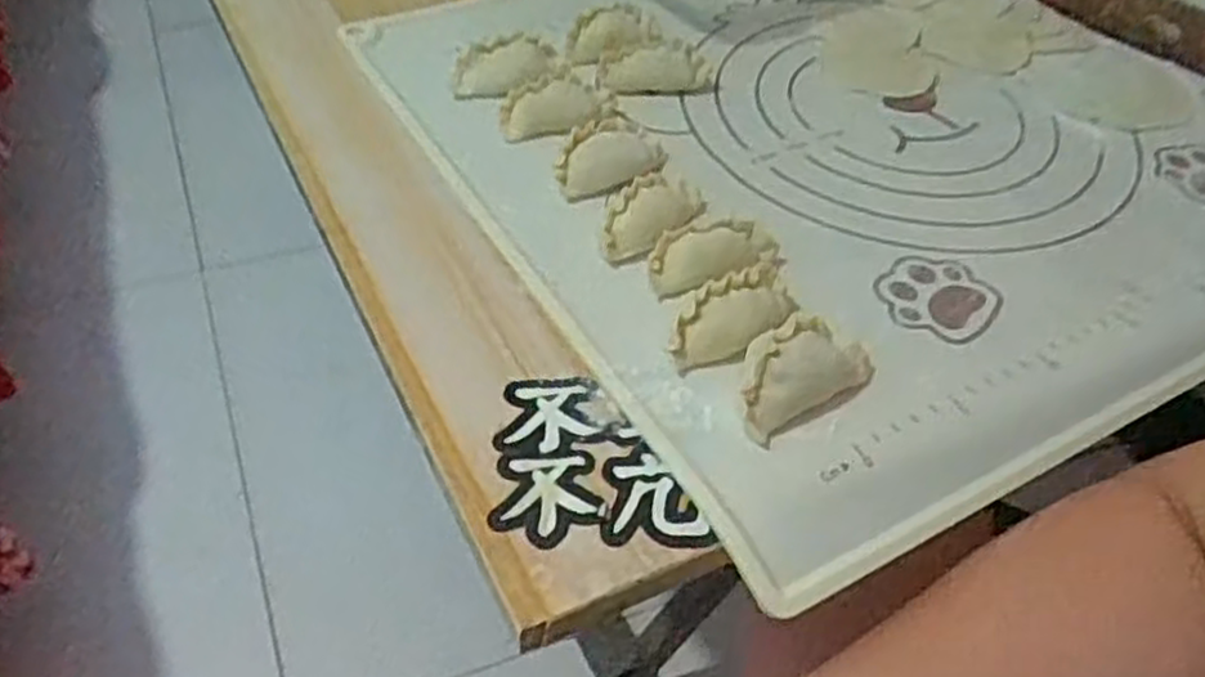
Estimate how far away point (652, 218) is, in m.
0.406
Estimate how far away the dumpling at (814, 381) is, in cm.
35.3
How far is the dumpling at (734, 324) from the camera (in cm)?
37.3
